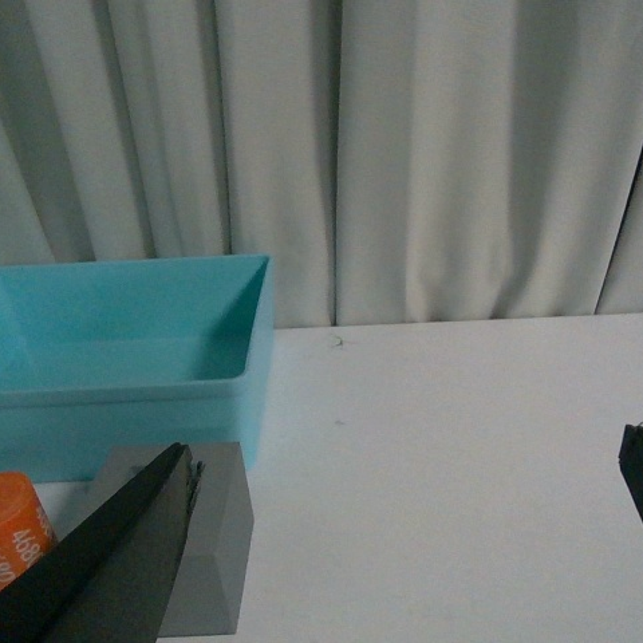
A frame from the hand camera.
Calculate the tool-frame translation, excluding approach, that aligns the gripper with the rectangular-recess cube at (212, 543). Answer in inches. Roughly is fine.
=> Left 3 inches and down 7 inches.
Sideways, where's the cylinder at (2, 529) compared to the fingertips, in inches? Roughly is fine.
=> Left 8 inches.
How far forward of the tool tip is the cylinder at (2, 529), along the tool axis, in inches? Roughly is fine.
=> 5 inches.
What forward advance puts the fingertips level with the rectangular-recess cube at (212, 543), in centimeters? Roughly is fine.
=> 12 centimeters.
